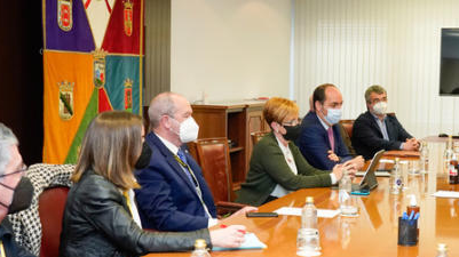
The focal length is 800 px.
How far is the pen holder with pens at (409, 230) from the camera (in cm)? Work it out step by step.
Opposite edges: (407, 214), (406, 246)
True size ≈ 12.8 cm
Size in the image = √((407 - 406)² + (246 - 214)²) = 32 px
Depth = focal length × true size / size in the image = 800 × 12.8 / 32 = 320.0 cm
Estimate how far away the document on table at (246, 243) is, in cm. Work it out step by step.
Opposite edges: (212, 248), (266, 246)
True size ≈ 21.3 cm
Size in the image = √((266 - 212)² + (248 - 246)²) = 54 px
Depth = focal length × true size / size in the image = 800 × 21.3 / 54 = 315.6 cm
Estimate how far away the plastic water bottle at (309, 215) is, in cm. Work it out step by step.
Opposite edges: (309, 196), (309, 229)
True size ≈ 13.4 cm
Size in the image = 229 - 196 = 33 px
Depth = focal length × true size / size in the image = 800 × 13.4 / 33 = 324.8 cm
